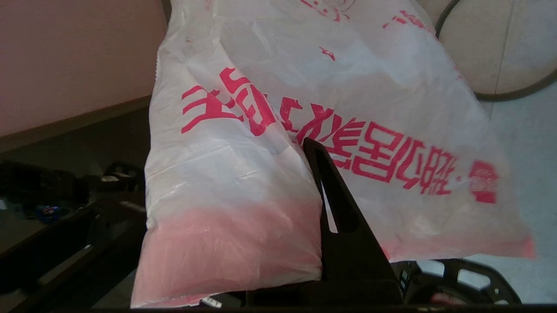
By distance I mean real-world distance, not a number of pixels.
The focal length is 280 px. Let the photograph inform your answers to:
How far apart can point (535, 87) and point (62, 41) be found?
1.055 m

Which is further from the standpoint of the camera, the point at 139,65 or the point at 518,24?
the point at 139,65

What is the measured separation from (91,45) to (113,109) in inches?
6.70

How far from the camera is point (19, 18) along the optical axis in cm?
59.9

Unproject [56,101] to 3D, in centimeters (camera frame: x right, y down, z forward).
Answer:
(-53.3, -13.9, 66.7)

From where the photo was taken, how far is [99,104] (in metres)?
0.752

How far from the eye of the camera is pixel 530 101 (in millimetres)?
587

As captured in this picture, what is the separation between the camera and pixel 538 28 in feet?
1.755

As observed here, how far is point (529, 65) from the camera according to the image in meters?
0.563

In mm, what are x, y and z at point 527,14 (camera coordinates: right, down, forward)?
(475, -279, 535)

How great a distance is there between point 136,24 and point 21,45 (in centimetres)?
29.5

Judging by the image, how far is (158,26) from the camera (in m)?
0.875

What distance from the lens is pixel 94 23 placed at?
2.367 feet

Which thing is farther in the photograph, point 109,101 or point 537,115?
point 109,101

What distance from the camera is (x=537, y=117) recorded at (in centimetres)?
59.3

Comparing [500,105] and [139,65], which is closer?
[500,105]

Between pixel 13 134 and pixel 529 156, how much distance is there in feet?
3.752

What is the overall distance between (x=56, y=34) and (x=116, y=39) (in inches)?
5.65

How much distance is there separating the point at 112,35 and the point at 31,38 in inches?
7.40

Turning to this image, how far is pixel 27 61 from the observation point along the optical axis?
24.15 inches

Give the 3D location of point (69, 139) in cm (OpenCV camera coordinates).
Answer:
(-55.5, -5.2, 73.9)
